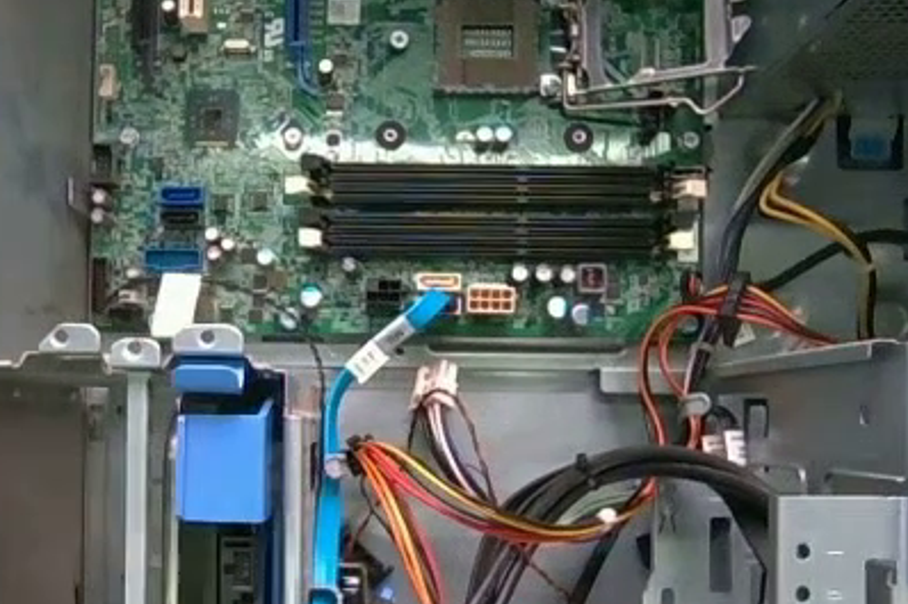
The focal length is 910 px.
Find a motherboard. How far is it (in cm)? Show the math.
Position in the image: (404, 67)
Opposite edges: (96, 92), (733, 92)
Apparent size = 733 - 96 = 637 px
Actual size: about 24.8 cm
Depth = focal length * actual size / apparent size = 910 * 24.8 / 637 = 35.4 cm
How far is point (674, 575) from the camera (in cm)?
31.3
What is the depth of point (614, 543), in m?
0.37
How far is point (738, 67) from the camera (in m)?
0.33
